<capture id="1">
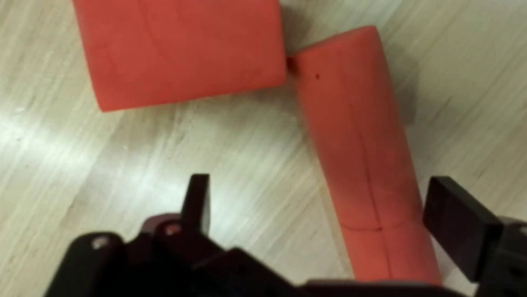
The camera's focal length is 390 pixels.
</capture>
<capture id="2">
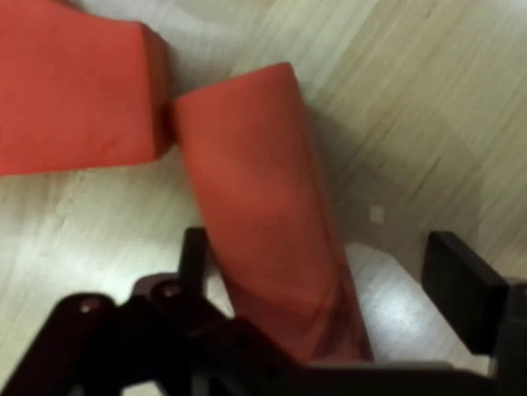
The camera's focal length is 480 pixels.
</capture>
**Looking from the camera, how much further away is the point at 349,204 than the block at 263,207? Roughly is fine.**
About 4 cm further away.

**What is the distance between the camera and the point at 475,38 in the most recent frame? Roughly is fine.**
It's roughly 16 cm from the lens.

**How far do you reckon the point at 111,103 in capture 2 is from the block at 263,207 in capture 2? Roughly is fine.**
Looks like 5 cm.

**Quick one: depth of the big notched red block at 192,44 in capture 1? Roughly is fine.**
Its depth is about 15 cm.

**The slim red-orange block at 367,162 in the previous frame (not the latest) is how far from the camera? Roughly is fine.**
It's about 16 cm away.

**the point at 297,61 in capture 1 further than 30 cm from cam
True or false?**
false

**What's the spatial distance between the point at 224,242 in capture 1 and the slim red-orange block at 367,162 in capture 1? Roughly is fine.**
Somewhere around 9 cm.

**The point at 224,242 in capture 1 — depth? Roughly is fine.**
About 21 cm.

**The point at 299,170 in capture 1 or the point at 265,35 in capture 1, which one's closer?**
The point at 265,35 in capture 1.

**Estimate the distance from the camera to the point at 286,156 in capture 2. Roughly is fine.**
13 cm or so.

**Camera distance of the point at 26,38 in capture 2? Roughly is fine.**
Somewhere near 11 cm.

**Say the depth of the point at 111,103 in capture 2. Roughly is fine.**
Depth: 12 cm.

